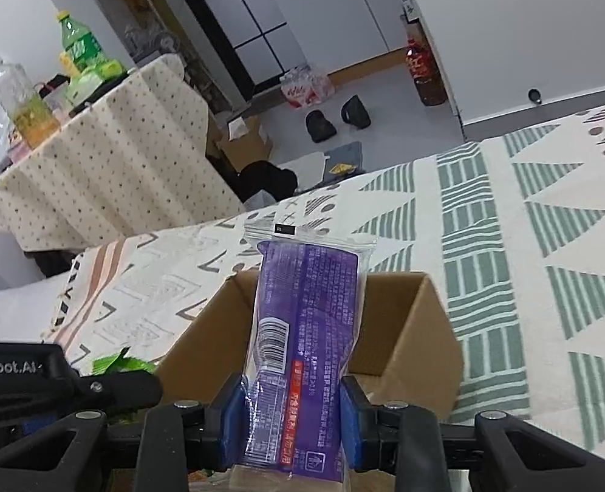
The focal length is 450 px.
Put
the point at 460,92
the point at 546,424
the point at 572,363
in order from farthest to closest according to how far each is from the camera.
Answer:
the point at 460,92
the point at 572,363
the point at 546,424

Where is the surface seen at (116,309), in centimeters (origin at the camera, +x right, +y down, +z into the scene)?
(-27.4, 9.1, 62.7)

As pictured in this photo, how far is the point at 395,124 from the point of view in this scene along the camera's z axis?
1824 mm

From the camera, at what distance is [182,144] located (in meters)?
0.922

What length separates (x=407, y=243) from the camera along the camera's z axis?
43.0 cm

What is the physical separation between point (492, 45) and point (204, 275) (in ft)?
3.850

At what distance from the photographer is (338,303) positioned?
149 mm

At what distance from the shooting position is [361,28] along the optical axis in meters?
2.393

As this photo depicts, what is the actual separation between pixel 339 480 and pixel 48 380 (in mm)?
97

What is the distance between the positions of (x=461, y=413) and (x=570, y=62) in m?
1.378

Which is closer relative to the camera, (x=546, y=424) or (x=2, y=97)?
(x=546, y=424)

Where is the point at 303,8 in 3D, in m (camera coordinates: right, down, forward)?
(0.011, -1.378, 2.380)

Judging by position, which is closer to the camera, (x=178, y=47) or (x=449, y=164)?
(x=449, y=164)

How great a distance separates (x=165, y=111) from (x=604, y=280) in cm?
85.1

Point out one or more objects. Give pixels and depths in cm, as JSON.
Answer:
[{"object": "purple packet", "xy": [304, 336], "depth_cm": 14.1}, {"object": "draped table", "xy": [110, 173], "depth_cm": 84.4}]

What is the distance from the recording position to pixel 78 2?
4.903 feet

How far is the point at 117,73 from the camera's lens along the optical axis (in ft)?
2.878

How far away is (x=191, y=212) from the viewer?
1004 millimetres
